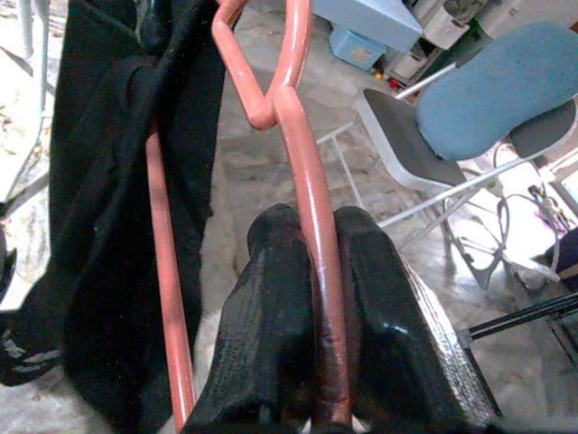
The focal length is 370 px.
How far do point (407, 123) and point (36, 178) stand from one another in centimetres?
102.8

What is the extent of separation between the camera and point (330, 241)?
0.236ft

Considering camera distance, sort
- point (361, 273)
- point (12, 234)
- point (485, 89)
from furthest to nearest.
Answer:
point (485, 89), point (12, 234), point (361, 273)

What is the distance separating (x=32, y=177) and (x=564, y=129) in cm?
135.5

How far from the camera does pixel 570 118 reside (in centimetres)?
94.3

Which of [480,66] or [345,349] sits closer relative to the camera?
[345,349]

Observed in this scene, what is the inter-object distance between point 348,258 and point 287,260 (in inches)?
0.48

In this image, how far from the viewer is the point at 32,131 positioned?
3.115ft

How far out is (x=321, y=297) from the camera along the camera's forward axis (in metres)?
0.068

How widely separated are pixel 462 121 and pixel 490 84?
12.1 centimetres

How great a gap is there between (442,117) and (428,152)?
109 millimetres

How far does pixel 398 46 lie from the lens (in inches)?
24.57

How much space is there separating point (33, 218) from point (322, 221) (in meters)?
0.993

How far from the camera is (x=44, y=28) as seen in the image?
80.6 cm

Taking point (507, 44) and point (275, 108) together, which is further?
point (507, 44)

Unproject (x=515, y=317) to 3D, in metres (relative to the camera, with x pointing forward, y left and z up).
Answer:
(1.146, -0.714, -0.329)

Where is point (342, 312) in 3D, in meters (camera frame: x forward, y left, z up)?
(0.068, -0.010, -0.018)

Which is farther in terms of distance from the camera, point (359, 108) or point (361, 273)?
point (359, 108)

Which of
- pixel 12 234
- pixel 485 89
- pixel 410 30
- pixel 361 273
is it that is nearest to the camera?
pixel 361 273

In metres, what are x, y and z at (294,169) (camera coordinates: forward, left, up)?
(0.078, -0.001, 0.009)

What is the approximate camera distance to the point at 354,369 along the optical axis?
0.206ft

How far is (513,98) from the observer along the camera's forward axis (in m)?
0.969

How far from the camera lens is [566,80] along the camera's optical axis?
3.010 feet
